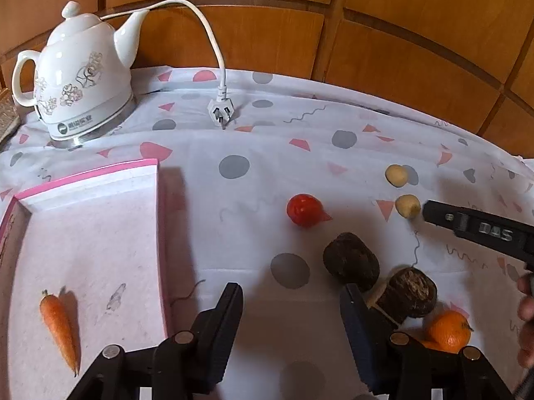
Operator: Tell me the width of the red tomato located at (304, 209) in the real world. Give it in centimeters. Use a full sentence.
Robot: In reality, the red tomato located at (304, 209) is 3.0 centimeters wide.
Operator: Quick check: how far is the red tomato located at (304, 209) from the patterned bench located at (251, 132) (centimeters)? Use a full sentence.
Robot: A straight line from the red tomato located at (304, 209) to the patterned bench located at (251, 132) would be 12.4 centimeters long.
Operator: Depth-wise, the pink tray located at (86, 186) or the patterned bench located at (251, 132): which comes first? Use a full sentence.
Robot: Between the patterned bench located at (251, 132) and the pink tray located at (86, 186), the nearer to the camera turns out to be the pink tray.
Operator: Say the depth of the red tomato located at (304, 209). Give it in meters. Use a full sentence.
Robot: The red tomato located at (304, 209) lies at roughly 0.203 meters from the camera.
